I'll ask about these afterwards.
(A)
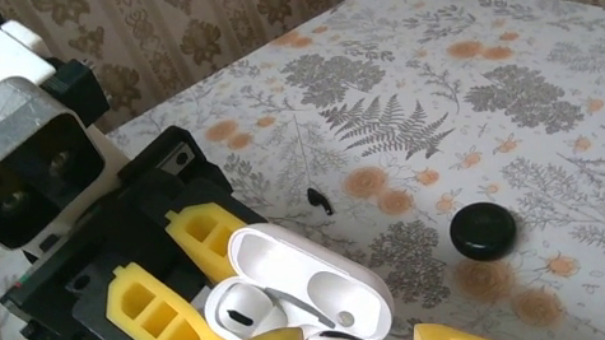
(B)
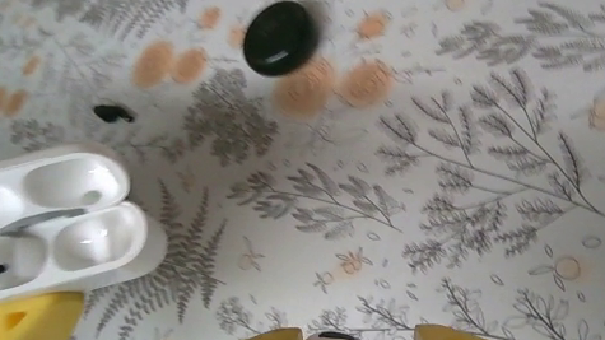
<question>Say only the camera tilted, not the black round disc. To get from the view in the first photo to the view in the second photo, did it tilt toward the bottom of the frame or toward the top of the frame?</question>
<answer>Toward the bottom of the frame</answer>
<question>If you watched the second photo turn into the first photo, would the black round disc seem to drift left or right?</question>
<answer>Right</answer>
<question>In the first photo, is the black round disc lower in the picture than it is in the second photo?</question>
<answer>Yes</answer>
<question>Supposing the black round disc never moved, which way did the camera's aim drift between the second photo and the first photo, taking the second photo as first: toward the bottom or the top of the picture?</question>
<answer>The top</answer>
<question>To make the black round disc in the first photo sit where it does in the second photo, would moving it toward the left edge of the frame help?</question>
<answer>Yes</answer>
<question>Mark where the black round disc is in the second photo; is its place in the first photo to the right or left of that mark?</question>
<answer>Right</answer>
